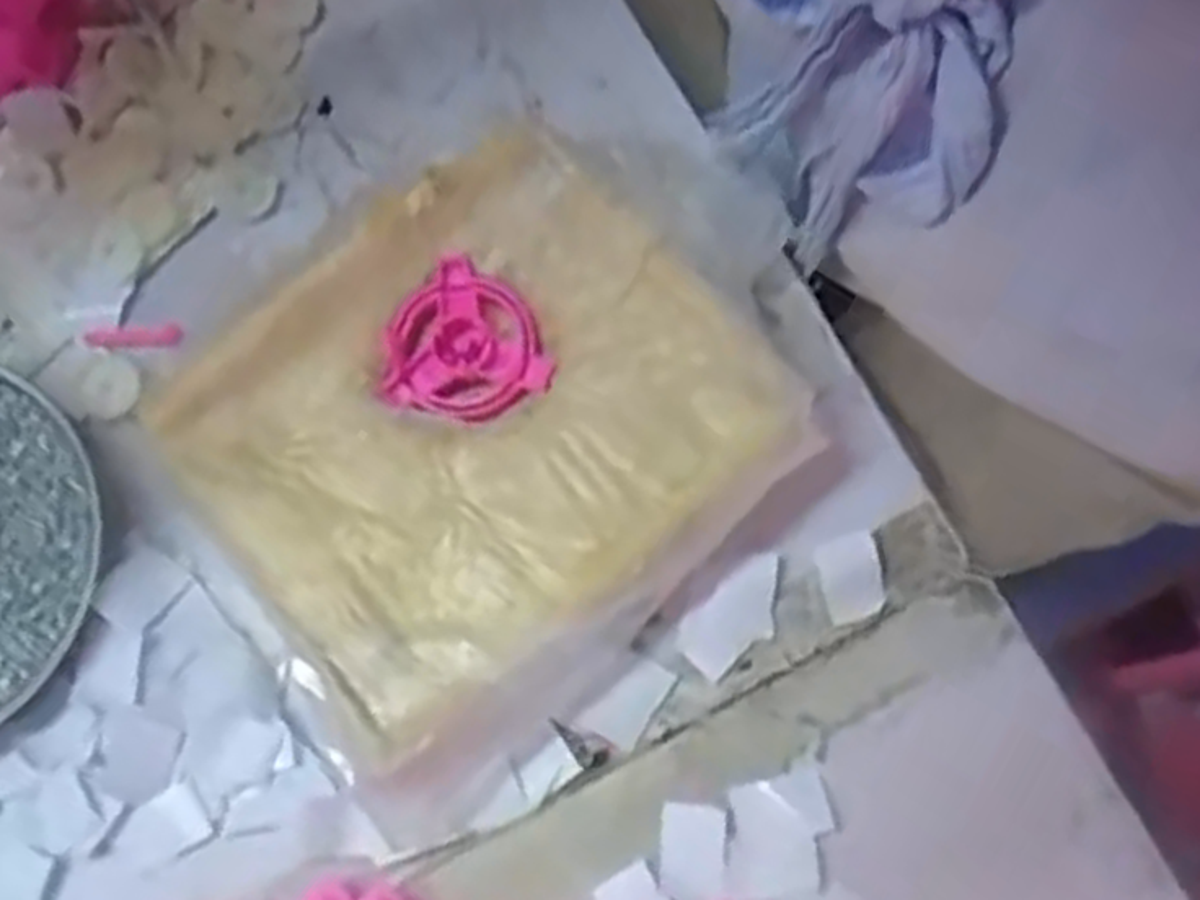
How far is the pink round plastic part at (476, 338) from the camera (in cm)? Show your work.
Edges: (382, 368), (555, 368)
Physical span ≈ 5.9 cm
Span in pixels = 555 - 382 = 173 px
Focal length ≈ 1240 px
Distance = focal length × physical span / span in pixels = 1240 × 5.9 / 173 = 42.3 cm
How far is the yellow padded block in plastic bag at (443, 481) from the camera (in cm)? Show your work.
Edges: (287, 632), (752, 221)
Physical span ≈ 20.7 cm
Span in pixels = √((752 - 287)² + (632 - 221)²) = 621 px
Distance = focal length × physical span / span in pixels = 1240 × 20.7 / 621 = 41.3 cm
